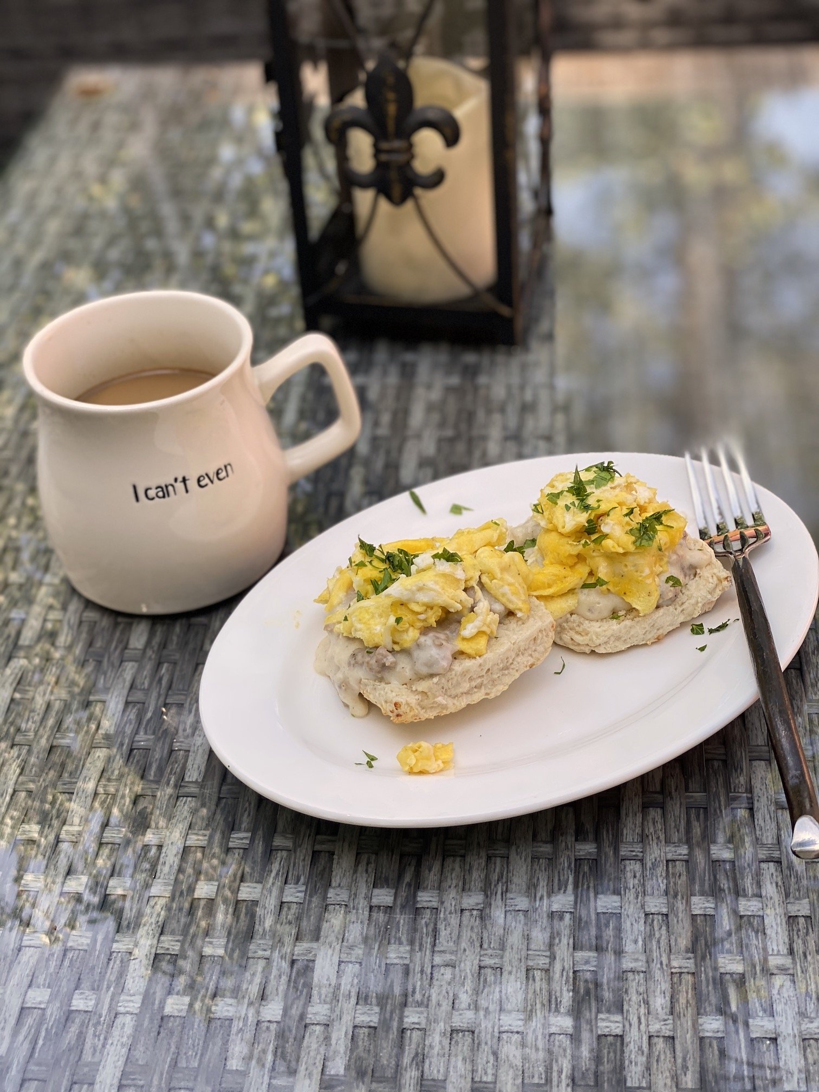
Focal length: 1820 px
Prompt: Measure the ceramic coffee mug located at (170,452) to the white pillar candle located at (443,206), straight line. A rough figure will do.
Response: As the crow flies, the ceramic coffee mug located at (170,452) to the white pillar candle located at (443,206) is 22 cm.

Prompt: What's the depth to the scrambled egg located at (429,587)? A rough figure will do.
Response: The depth of the scrambled egg located at (429,587) is 65 cm.

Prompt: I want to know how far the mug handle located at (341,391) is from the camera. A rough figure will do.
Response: Relative to the camera, the mug handle located at (341,391) sits at a depth of 76 cm.

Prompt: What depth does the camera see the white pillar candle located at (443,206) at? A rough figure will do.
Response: The camera's distance to the white pillar candle located at (443,206) comes out to 86 cm.

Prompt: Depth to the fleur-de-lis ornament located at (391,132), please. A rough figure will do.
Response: Measured from the camera, the fleur-de-lis ornament located at (391,132) is 83 cm away.

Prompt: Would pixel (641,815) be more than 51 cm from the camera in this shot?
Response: Yes

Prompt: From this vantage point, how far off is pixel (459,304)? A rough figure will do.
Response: From the viewpoint of this photo, pixel (459,304) is 89 cm away.

